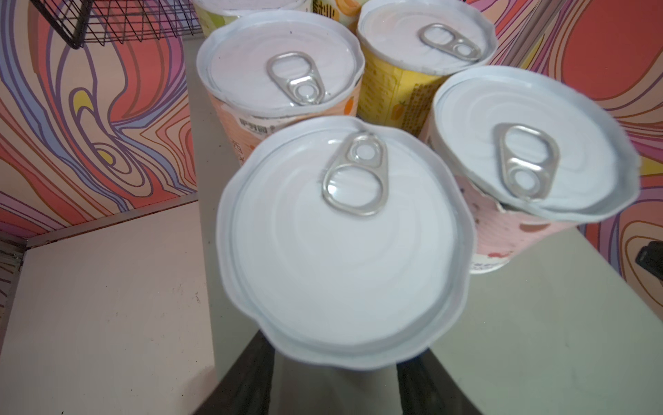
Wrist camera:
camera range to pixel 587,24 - 0.467 m
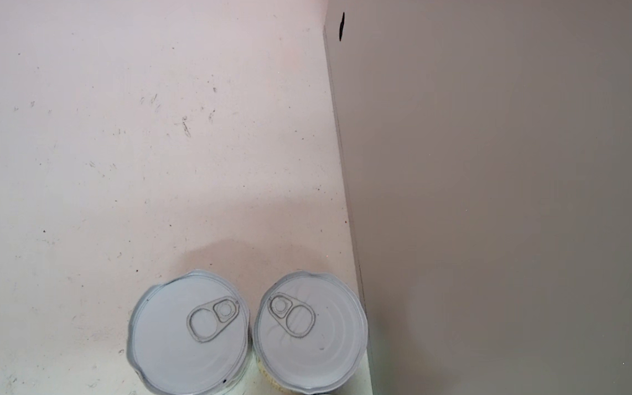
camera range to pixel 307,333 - 0.232 m
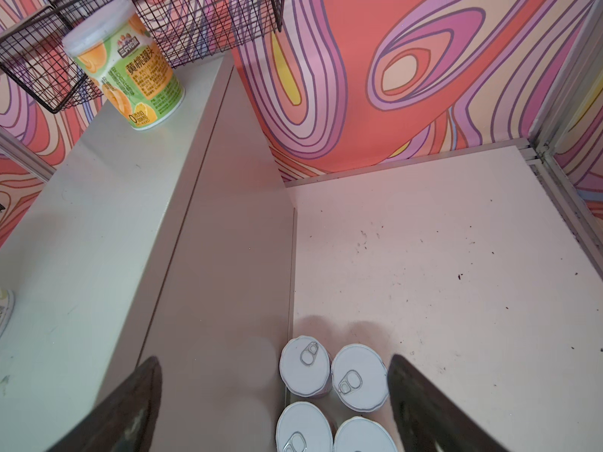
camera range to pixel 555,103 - 0.520 m
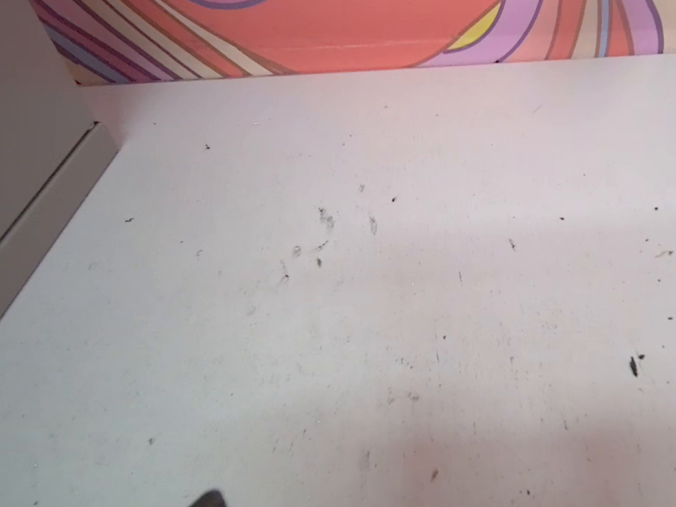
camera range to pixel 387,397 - 0.197 m
